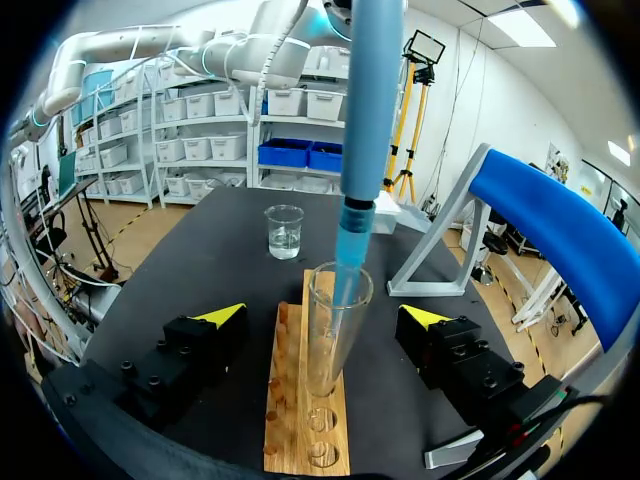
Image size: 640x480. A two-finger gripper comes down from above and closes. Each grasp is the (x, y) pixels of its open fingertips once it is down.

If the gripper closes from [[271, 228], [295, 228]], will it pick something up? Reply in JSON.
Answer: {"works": false, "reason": "too_narrow"}

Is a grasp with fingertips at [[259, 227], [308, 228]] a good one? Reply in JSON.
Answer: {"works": true}

